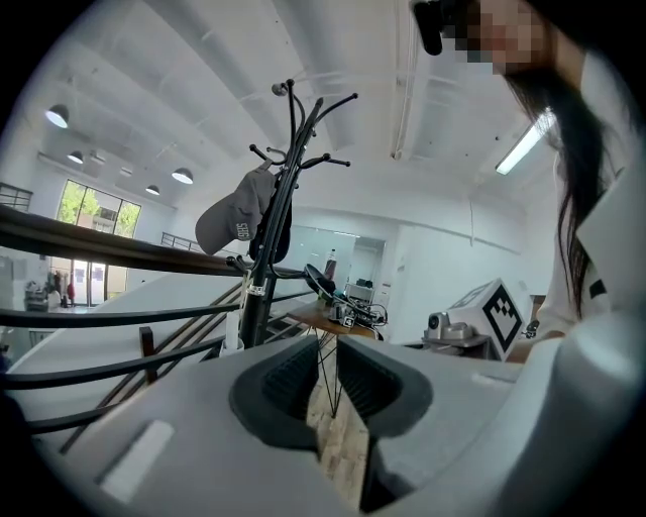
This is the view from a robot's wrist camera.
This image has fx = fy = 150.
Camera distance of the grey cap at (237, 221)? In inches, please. 12.5 in
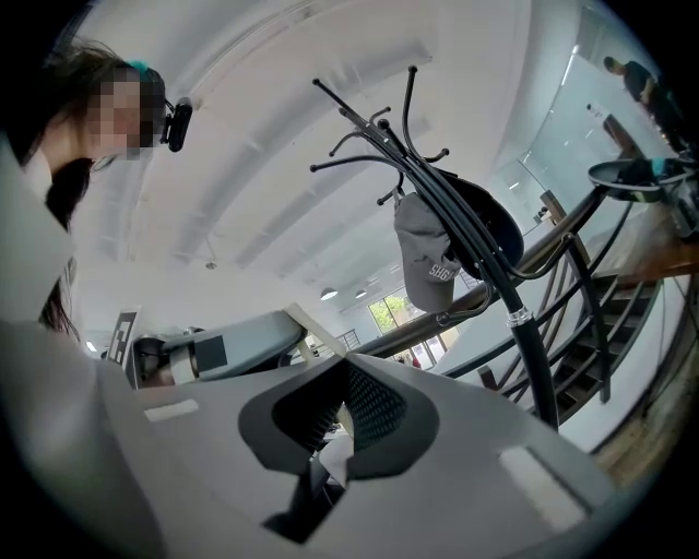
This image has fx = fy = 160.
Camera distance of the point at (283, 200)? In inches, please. 113.0 in
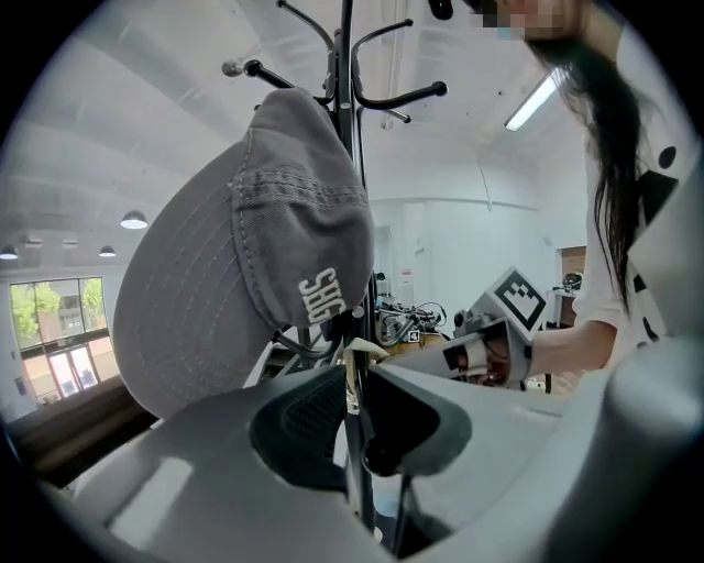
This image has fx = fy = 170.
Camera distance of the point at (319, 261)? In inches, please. 3.2 in
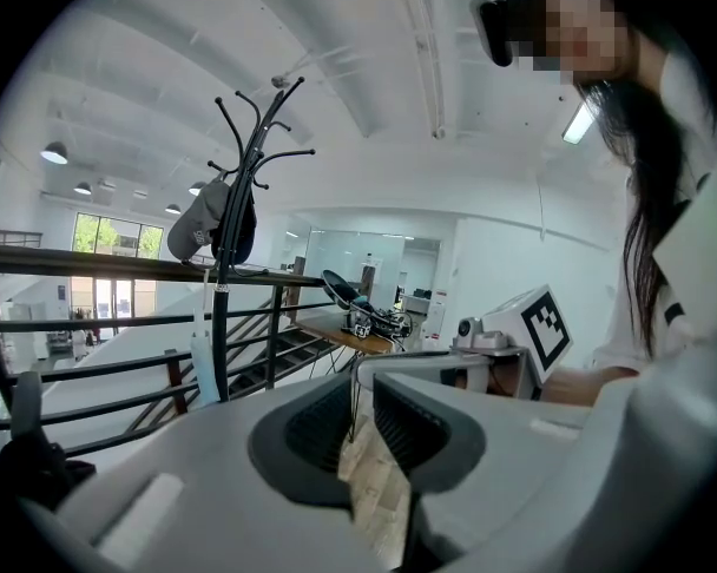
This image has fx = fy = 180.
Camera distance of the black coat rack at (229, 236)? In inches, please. 18.5 in
